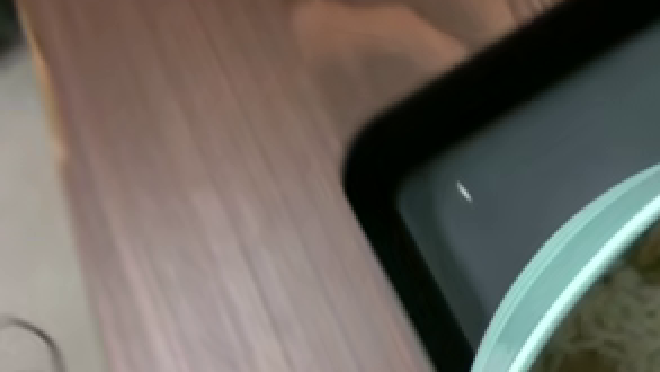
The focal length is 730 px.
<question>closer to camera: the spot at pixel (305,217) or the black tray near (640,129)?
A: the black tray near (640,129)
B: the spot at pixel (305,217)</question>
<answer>A</answer>
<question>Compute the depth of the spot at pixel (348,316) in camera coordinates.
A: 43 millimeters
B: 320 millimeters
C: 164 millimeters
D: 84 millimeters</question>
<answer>B</answer>
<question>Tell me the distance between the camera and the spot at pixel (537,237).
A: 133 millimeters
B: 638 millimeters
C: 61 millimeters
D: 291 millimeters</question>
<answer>D</answer>
